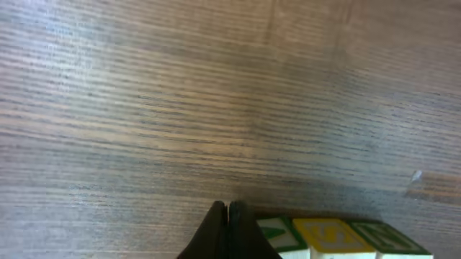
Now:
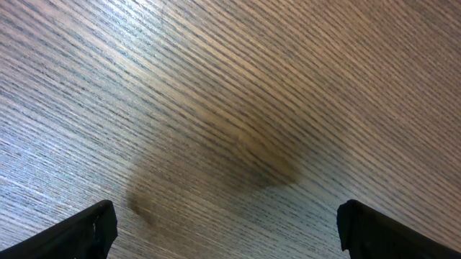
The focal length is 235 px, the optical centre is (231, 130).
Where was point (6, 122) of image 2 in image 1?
out of view
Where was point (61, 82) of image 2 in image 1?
out of view
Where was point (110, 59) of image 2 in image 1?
out of view
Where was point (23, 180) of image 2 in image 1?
out of view
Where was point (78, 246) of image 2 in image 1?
on the gripper
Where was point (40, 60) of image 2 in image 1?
out of view
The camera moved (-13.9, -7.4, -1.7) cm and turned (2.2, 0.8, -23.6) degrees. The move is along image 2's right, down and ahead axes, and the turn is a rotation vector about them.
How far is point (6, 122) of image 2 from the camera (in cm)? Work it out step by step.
In image 1: out of view, so can't triangulate
Depth ≈ 9.8 cm
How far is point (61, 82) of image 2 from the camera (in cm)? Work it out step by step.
In image 1: out of view, so can't triangulate
Depth ≈ 9.8 cm
